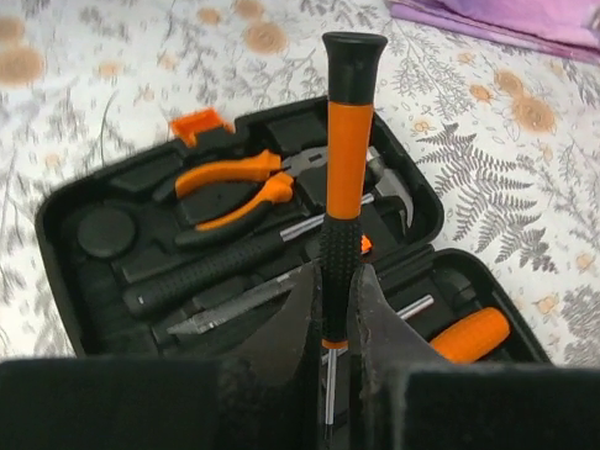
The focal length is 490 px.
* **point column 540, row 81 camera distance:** 46.7 centimetres
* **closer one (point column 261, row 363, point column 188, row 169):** Point column 261, row 363
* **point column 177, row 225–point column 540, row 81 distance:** 38.1 centimetres
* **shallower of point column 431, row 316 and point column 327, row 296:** Point column 327, row 296
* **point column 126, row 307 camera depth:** 30.2 centimetres
